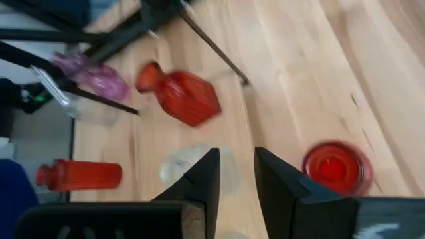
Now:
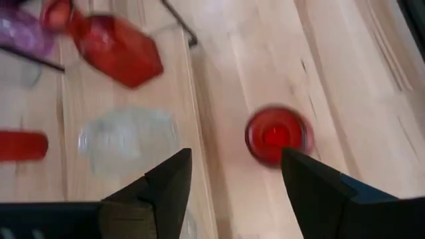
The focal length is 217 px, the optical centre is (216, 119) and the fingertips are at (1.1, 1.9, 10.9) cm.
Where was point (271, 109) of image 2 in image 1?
[326, 143]
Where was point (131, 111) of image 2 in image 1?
[194, 147]
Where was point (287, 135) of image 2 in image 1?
[343, 169]
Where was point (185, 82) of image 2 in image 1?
[241, 120]
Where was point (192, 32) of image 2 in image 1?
[243, 75]
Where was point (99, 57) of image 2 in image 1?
[172, 105]
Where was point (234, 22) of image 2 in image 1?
[282, 63]
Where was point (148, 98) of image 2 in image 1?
[208, 135]
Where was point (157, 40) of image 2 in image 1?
[214, 84]
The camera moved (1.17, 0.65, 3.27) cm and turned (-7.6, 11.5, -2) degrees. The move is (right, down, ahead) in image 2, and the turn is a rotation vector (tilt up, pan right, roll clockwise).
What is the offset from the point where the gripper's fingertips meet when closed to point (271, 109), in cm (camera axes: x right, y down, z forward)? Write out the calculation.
Match in image 1: (326, 143)
Lens distortion: small
Without the rotation = (326, 143) rotated by (7.6, -11.5, 2) degrees = (275, 116)
Disparity in y = 116 - 109 = 7 px, too small to triangulate
Depth ≈ 16.0 cm
Right of the camera = (x - centre x) × depth / focal length = (271 - 216) × 16.0 / 217 = 4.1 cm
Down from the camera = (y - centre y) × depth / focal length = (109 - 119) × 16.0 / 217 = -0.7 cm
Offset = (right, down, depth) - fingertips = (4.1, -0.7, 16.0) - (1.1, 1.9, 10.9) = (3.0, -2.6, 5.1) cm
Between the fingers? no
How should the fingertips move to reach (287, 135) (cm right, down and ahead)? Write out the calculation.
Match in image 1: (343, 169)
Lens distortion: small
Without the rotation = (343, 169) rotated by (7.6, -11.5, 2) degrees = (287, 140)
Disparity in y = 140 - 135 = 5 px, too small to triangulate
Depth ≈ 15.4 cm
Right of the camera = (x - centre x) × depth / focal length = (287 - 216) × 15.4 / 217 = 5.0 cm
Down from the camera = (y - centre y) × depth / focal length = (135 - 119) × 15.4 / 217 = 1.1 cm
Offset = (right, down, depth) - fingertips = (5.0, 1.1, 15.4) - (1.1, 1.9, 10.9) = (3.9, -0.8, 4.5) cm
Between the fingers? no
